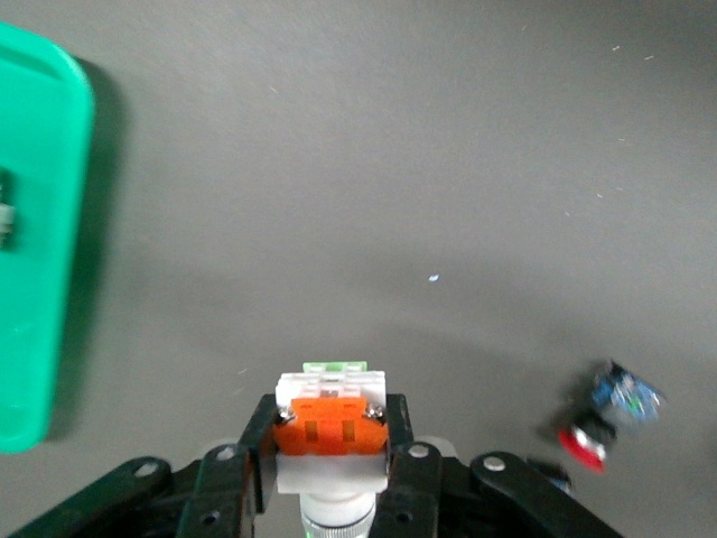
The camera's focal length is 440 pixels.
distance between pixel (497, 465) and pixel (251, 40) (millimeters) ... 301
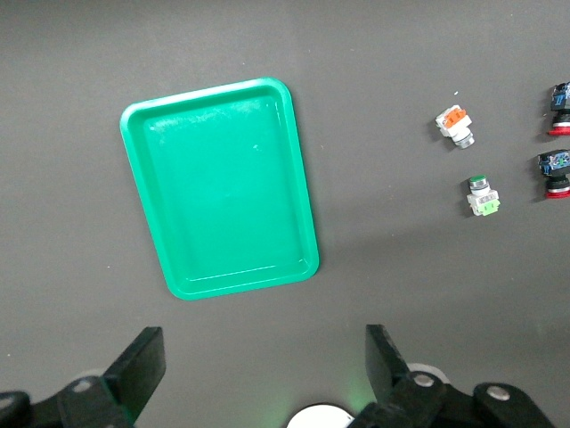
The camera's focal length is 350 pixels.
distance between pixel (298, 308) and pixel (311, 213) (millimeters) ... 192
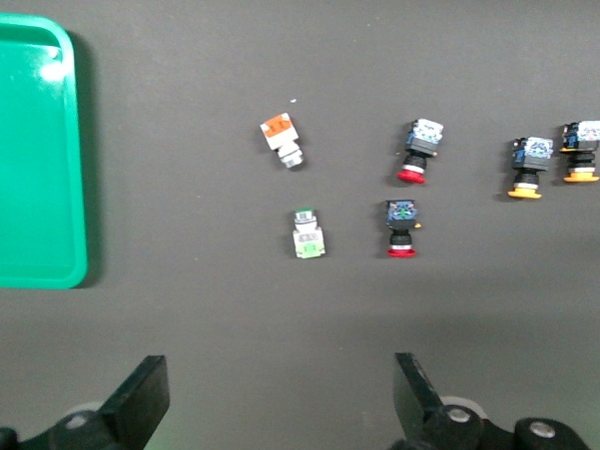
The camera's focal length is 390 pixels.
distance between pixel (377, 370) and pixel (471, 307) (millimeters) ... 167
